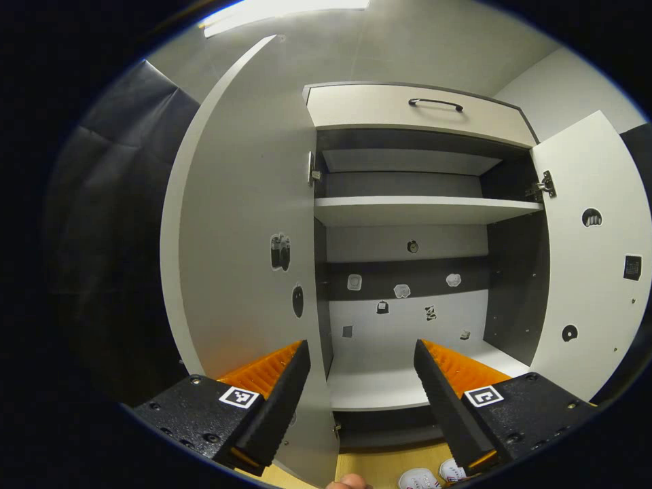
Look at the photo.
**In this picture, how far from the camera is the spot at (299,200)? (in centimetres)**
27.2 centimetres, roughly.

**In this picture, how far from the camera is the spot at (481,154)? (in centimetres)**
35.7 centimetres, roughly.

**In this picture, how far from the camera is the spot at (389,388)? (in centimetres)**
36.0 centimetres, roughly.

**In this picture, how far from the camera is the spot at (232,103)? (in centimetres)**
10.5 centimetres, roughly.

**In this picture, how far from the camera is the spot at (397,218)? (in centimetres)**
43.6 centimetres, roughly.

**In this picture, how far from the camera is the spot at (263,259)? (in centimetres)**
17.0 centimetres, roughly.

